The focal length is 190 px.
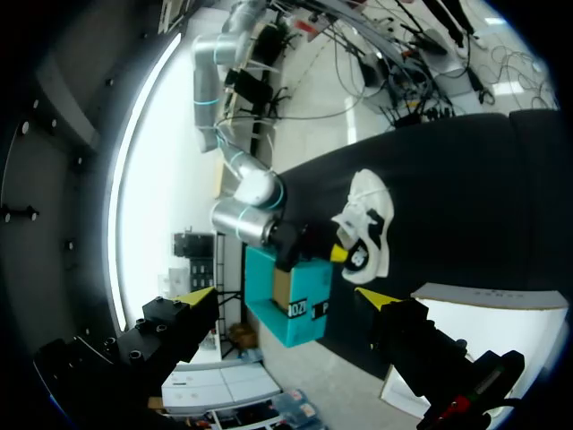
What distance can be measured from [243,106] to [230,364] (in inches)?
185.27

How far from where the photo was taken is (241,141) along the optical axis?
3.416m

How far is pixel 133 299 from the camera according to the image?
2.309 meters

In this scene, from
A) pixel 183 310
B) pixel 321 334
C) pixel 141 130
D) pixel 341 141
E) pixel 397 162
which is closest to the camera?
pixel 183 310

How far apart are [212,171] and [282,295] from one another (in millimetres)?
2821

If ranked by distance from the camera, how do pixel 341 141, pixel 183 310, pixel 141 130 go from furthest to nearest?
pixel 141 130 → pixel 341 141 → pixel 183 310

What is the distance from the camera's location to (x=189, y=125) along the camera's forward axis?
276.5 cm

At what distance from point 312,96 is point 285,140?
0.764 meters

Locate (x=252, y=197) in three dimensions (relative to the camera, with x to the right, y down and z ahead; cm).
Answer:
(-8.7, -5.7, 47.8)

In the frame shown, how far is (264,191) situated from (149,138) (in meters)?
3.266

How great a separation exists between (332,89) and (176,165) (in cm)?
261.6

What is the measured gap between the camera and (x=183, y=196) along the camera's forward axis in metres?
2.778

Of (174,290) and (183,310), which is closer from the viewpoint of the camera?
(183,310)

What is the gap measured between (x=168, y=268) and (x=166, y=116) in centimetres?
260.3

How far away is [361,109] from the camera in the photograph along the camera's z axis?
54.74 inches

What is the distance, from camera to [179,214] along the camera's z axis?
2.745 metres

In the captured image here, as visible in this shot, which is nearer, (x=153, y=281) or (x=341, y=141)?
(x=341, y=141)

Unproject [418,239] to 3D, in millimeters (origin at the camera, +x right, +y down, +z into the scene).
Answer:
(301, 45, 355)

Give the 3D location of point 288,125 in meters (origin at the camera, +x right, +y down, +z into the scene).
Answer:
(0.030, -1.358, 2.499)

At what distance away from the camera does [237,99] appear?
2.708m

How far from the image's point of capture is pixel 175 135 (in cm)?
264.5

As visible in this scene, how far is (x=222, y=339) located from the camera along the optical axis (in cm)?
308.7

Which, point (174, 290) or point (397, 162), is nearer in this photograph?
point (397, 162)
